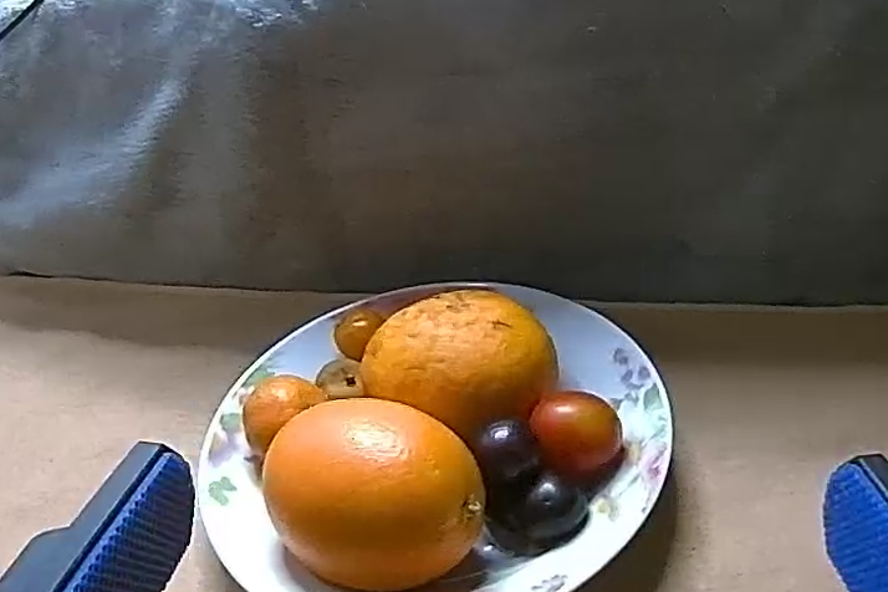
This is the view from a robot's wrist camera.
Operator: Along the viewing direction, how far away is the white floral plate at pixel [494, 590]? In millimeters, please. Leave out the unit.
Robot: 228
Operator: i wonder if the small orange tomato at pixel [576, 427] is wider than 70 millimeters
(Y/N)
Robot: N
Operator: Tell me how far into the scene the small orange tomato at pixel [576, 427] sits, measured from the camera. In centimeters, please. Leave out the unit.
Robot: 25.8
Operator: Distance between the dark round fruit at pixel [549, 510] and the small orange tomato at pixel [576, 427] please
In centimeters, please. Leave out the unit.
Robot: 3.2
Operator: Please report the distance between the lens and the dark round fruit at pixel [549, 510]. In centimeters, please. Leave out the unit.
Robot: 24.1
